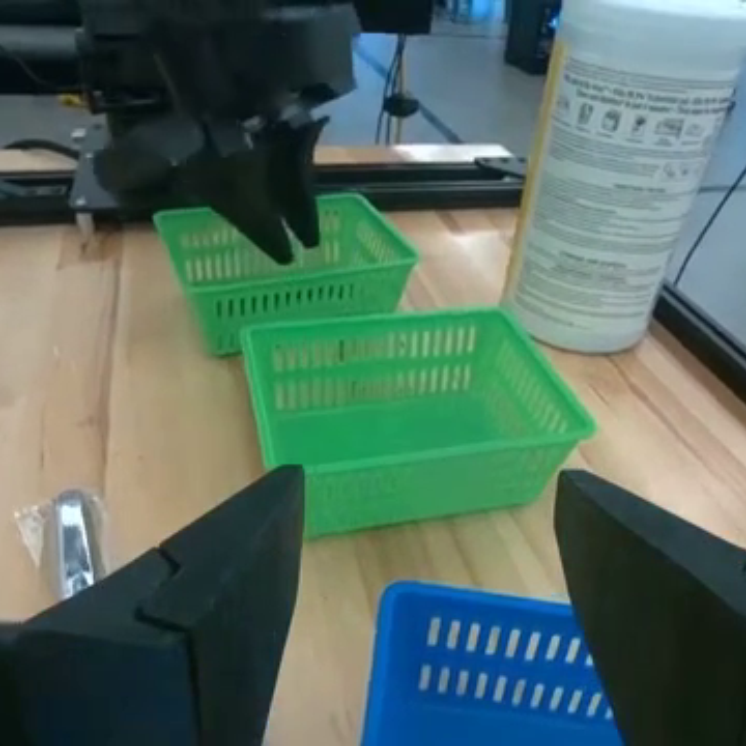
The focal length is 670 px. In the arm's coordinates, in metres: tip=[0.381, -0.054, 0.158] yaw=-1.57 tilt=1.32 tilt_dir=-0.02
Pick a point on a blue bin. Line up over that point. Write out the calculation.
Blue bin: at (500, 664)
Where the gripper would land: below the image
Error right in the image ≈ 0.043 m
Error up in the image ≈ 0.058 m
Image right, in the arm's axes = (cos(yaw), sin(yaw)) = (cos(-1.57), sin(-1.57)) = (0.001, -1.000)
Image up, in the arm's axes = (-sin(yaw), cos(yaw)) = (1.000, 0.001)
Move = error right × image right + error up × image up = 0.043 × (0.001, -1.000) + 0.058 × (1.000, 0.001) = (0.058, -0.043) m
Goal = tip + move = (0.381, -0.054) + (0.058, -0.043) = (0.439, -0.097) m
Distance to move = √(0.058² + (-0.043)²) = 0.072 m
Lined up to begin with (within 0.02 m)? 0.072 ≥ 0.02, so no
